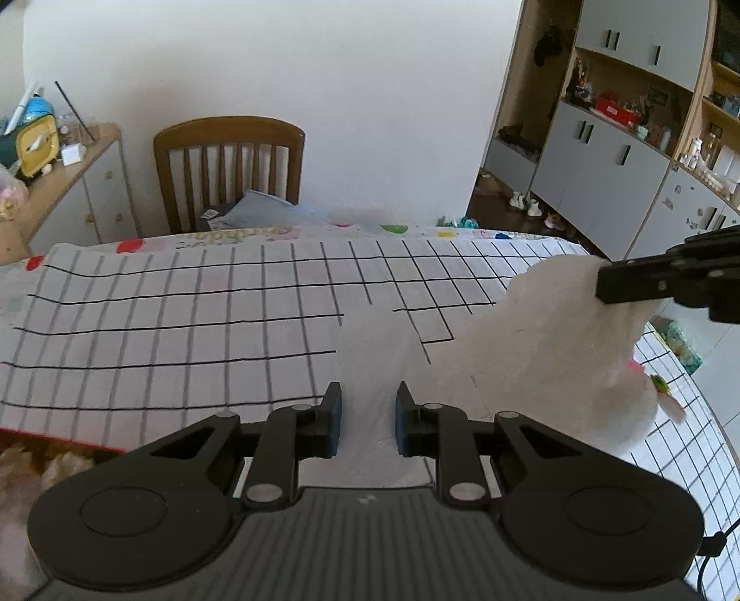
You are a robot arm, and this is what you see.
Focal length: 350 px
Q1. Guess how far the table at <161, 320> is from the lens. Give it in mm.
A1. 310 mm

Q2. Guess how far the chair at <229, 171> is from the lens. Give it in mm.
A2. 909 mm

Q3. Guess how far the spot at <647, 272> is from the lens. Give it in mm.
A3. 170 mm

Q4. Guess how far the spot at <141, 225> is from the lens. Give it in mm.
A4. 958 mm

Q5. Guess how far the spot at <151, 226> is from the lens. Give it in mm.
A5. 976 mm

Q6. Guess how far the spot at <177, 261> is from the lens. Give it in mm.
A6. 375 mm

